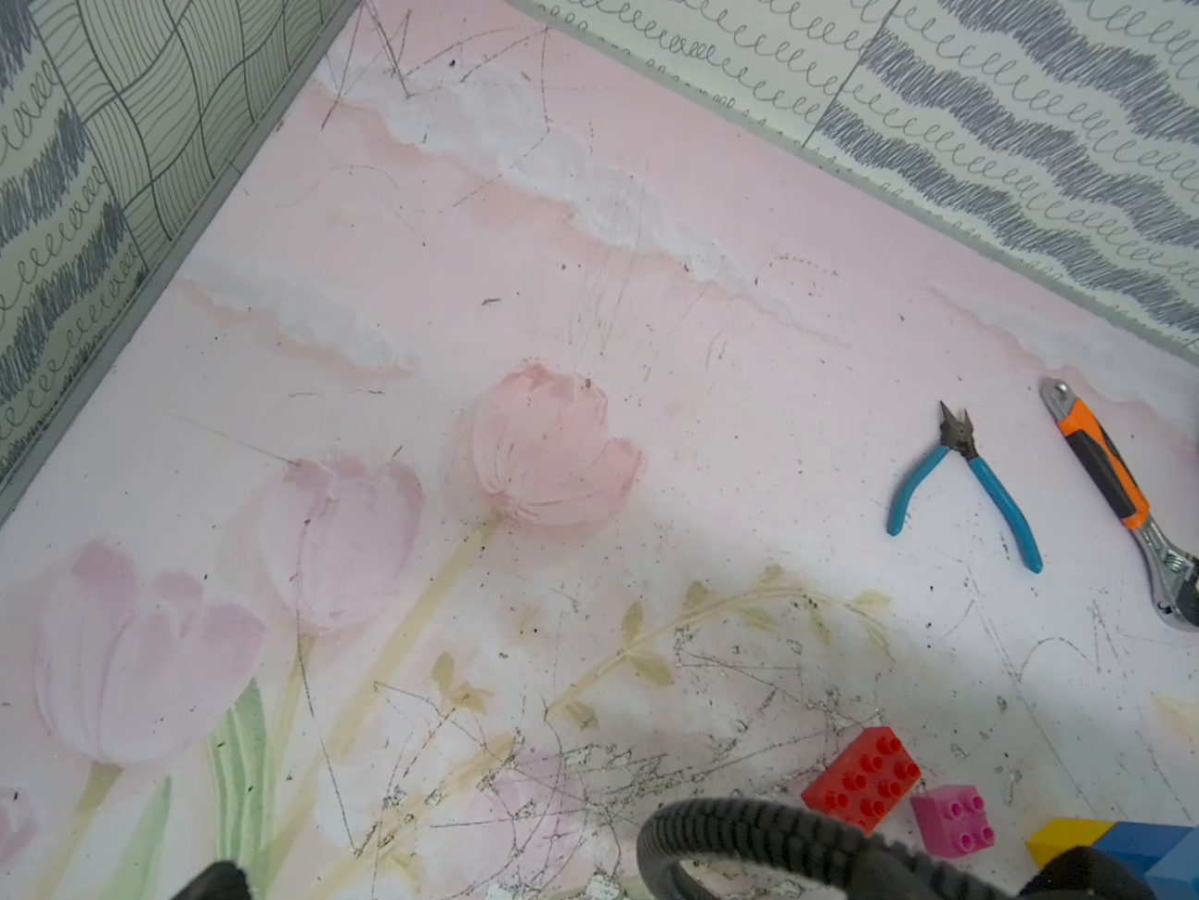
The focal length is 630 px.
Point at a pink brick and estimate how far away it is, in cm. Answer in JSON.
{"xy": [949, 810], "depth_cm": 35.6}
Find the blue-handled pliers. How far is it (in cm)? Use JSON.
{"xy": [956, 423], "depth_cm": 46.4}
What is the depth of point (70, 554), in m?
0.315
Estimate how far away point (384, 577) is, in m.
0.347
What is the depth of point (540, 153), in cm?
46.2
